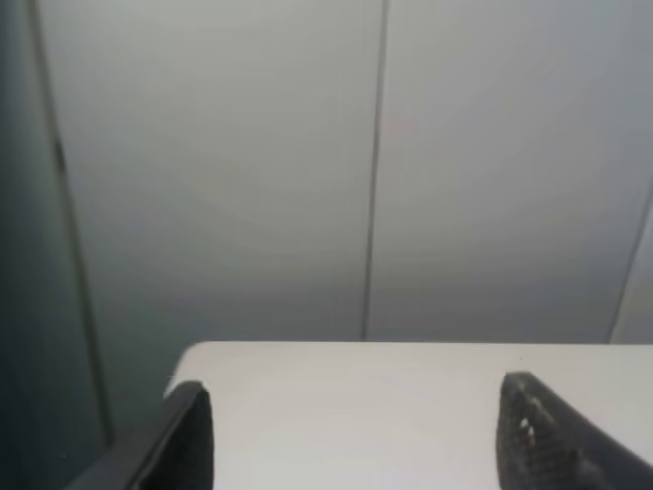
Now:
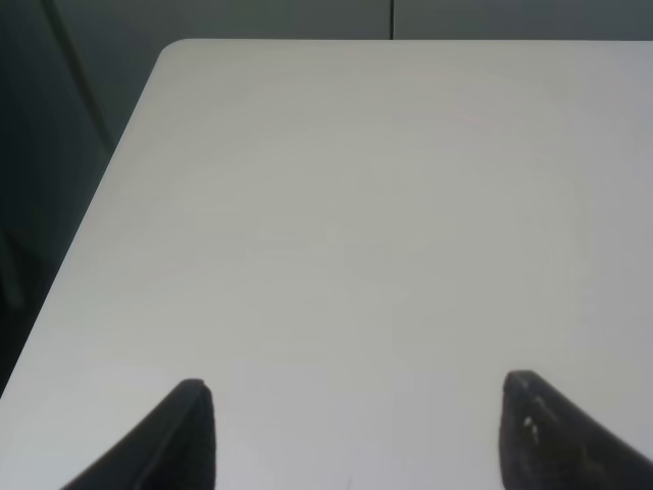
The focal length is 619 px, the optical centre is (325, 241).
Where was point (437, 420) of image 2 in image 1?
out of view
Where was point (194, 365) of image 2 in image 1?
out of view
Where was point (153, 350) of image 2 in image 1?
out of view
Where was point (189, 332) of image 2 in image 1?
out of view
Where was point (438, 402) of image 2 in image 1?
out of view
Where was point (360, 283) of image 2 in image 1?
out of view
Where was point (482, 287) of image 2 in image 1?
out of view
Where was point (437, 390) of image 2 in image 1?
out of view
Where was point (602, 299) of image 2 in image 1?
out of view
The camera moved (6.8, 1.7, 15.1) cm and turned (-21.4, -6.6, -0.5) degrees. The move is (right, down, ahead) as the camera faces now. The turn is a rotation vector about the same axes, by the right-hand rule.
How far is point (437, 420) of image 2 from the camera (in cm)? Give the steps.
Match in image 1: out of view, so can't triangulate
Depth ≈ 37.3 cm
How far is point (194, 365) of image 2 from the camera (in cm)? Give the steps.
Match in image 1: out of view, so can't triangulate
Depth ≈ 40.5 cm
